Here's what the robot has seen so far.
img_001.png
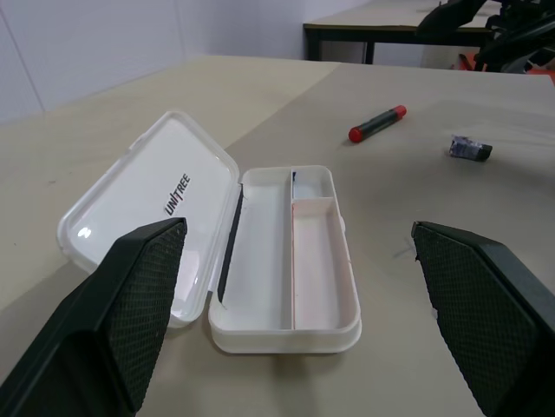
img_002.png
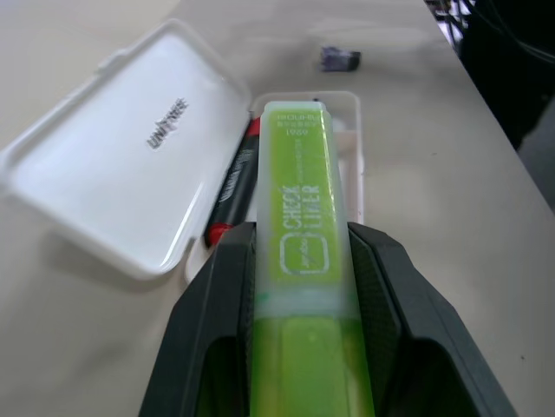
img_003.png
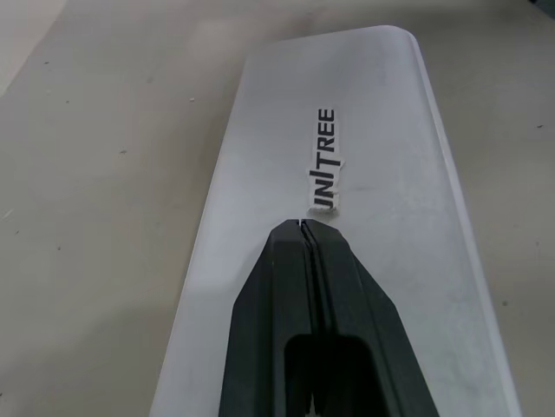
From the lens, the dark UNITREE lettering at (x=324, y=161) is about 11.5 centimeters away.
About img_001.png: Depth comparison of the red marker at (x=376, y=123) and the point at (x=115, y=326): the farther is the red marker at (x=376, y=123).
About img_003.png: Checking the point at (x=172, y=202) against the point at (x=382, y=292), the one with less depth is the point at (x=382, y=292).
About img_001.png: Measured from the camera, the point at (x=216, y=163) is 28.3 centimeters away.
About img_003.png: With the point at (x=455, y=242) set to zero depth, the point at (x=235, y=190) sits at 2.4 centimeters.
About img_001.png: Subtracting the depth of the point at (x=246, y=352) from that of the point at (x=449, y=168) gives 17.5 centimeters.
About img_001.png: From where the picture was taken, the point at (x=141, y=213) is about 18.9 centimeters away.
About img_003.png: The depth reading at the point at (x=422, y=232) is 9.5 centimeters.
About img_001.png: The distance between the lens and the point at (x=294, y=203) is 27.6 centimeters.
